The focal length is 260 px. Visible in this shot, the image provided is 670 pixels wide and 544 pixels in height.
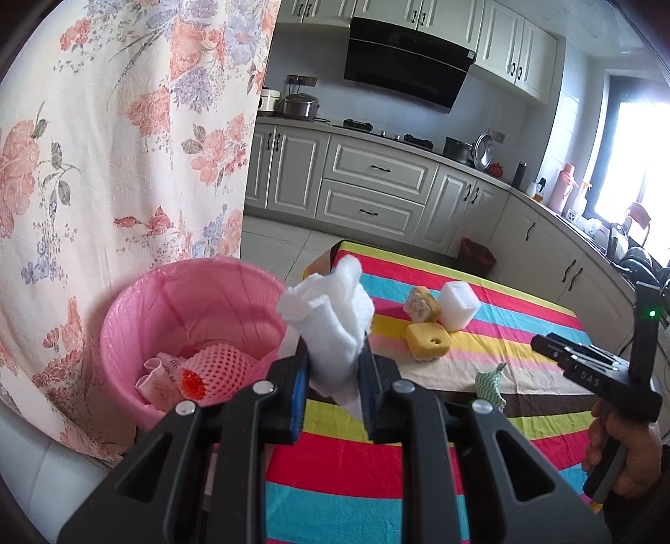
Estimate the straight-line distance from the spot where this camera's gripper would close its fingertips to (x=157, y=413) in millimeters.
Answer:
163

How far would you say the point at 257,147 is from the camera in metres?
1.63

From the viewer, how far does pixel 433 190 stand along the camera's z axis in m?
1.62

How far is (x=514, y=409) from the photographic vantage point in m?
0.29

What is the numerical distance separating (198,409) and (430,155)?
177.8 centimetres

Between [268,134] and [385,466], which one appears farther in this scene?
[268,134]

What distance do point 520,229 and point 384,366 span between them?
1.76 m

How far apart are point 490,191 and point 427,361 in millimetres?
1700

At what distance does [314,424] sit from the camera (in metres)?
0.26

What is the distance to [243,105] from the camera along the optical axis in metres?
0.45

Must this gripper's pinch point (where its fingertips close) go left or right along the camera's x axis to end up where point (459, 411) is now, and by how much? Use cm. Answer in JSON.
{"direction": "right", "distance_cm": 4.1}

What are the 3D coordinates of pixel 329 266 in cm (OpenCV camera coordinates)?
(-1.0, -2.3, 68.0)

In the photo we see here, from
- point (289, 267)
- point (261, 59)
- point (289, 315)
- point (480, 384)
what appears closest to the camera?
point (289, 315)

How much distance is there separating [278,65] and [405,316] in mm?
2394

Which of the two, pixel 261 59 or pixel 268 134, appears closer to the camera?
pixel 261 59

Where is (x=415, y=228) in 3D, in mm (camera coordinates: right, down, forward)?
(600, -341, 1802)

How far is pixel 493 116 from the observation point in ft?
5.32

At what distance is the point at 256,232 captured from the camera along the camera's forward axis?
179.7 cm

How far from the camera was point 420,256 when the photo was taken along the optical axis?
1921mm

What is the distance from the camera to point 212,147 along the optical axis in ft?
1.32

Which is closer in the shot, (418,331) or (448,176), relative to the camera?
(418,331)

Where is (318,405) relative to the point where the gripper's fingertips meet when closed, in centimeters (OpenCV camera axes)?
(-1.7, 11.8, 14.5)

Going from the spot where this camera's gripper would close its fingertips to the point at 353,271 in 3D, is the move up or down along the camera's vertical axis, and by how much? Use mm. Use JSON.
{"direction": "up", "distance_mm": 36}

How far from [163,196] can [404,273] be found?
475mm

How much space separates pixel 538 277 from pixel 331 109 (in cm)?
197.8

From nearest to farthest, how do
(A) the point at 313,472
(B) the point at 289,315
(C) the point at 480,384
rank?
(B) the point at 289,315 < (A) the point at 313,472 < (C) the point at 480,384

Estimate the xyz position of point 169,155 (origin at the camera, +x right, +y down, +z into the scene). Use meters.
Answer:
(-0.226, -0.166, 0.276)
